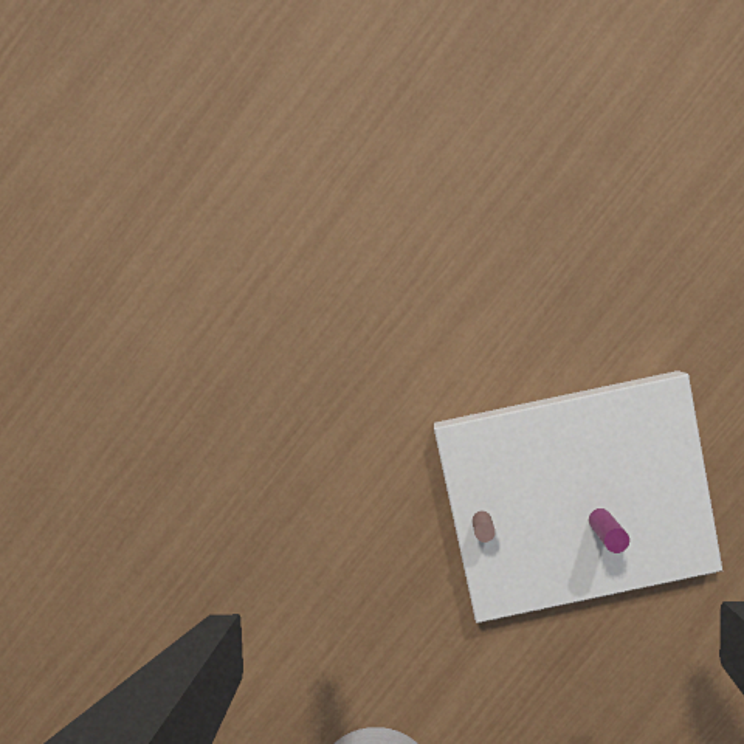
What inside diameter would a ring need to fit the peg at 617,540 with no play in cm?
0.7
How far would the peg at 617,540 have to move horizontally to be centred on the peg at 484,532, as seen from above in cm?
3.5
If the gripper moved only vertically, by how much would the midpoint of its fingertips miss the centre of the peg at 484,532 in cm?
1.1
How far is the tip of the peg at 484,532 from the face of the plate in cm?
1.0
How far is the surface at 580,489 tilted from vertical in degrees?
90
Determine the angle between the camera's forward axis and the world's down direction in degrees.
7
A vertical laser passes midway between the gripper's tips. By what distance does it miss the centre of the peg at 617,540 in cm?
4.1
